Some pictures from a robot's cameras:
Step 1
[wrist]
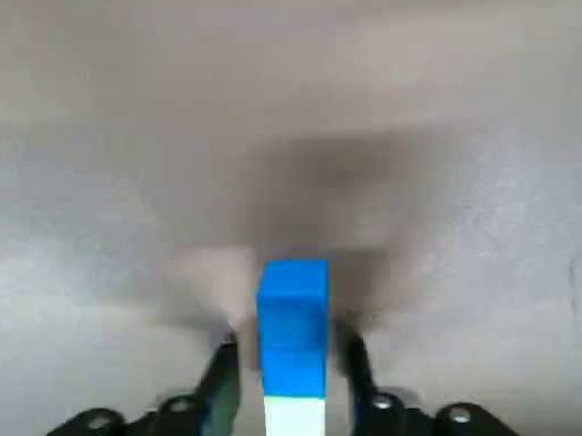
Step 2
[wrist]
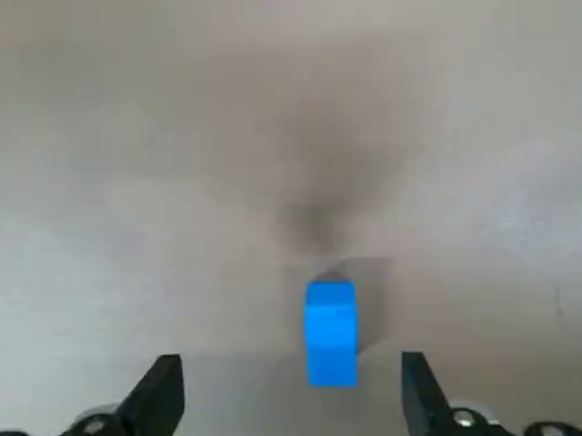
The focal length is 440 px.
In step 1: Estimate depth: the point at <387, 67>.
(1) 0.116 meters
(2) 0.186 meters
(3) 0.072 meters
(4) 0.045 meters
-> 1
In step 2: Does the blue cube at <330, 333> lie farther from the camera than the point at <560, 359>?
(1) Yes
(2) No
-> 2
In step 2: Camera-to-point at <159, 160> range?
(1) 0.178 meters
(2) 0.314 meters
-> 1
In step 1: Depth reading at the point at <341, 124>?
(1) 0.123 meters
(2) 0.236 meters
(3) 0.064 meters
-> 1
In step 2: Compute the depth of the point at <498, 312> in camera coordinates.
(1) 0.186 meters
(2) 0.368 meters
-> 1
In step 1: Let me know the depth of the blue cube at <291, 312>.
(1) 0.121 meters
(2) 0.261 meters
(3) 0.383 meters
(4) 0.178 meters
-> 1
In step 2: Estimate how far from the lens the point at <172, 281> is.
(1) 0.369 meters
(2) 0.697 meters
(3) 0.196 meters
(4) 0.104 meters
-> 3
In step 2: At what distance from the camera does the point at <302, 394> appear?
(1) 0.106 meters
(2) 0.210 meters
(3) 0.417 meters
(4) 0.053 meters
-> 2
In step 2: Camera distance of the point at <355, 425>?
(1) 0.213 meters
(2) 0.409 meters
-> 1
